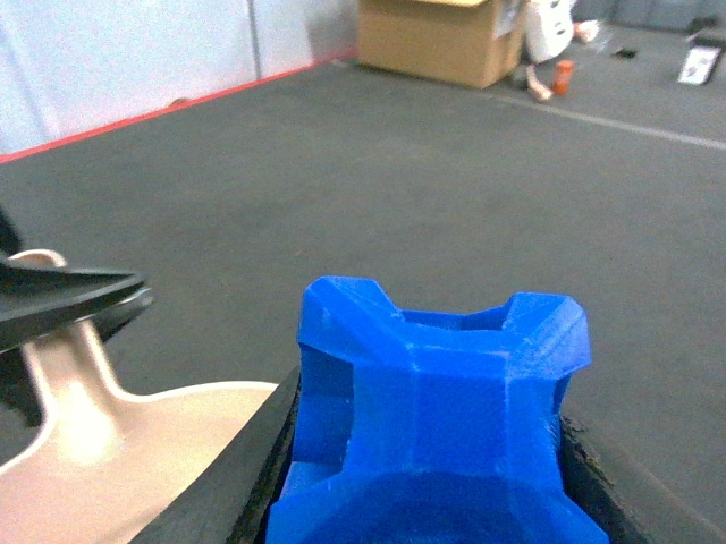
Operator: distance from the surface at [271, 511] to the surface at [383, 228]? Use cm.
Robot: Roughly 67.1 cm
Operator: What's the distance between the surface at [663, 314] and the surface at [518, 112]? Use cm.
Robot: Roughly 79.2 cm
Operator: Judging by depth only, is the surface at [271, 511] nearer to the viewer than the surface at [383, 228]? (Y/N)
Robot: Y
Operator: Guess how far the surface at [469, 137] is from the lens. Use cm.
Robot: Roughly 104.9 cm
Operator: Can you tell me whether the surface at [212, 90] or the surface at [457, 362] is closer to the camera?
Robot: The surface at [457, 362]
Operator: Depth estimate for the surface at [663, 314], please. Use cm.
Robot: Roughly 58.3 cm
